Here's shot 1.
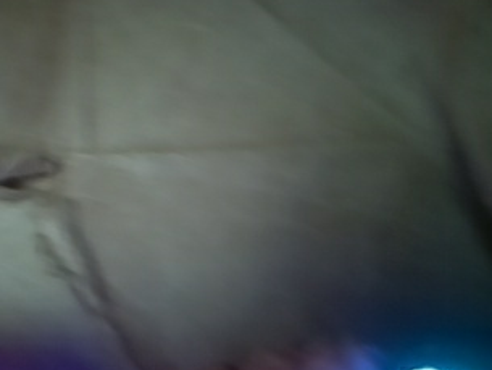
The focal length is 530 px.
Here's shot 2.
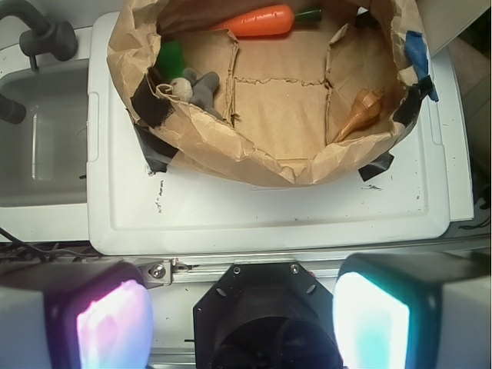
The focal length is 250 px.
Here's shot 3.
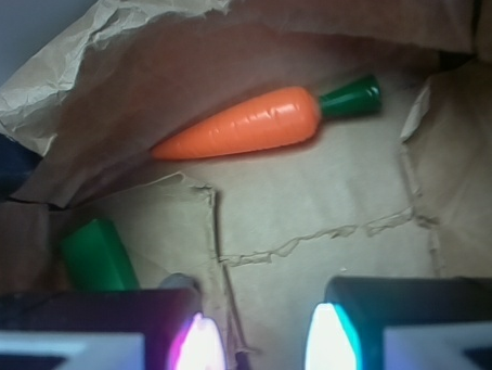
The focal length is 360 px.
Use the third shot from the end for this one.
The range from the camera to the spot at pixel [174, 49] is 8.9cm.
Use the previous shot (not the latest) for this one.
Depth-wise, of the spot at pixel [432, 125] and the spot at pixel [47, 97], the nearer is the spot at pixel [432, 125].
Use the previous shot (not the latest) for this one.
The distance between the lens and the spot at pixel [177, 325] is 29.2cm.
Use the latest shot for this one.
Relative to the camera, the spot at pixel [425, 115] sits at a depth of 18.3cm.
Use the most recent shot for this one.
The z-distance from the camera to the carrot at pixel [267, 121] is 19.0cm.
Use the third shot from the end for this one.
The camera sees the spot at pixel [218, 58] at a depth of 8.9cm.
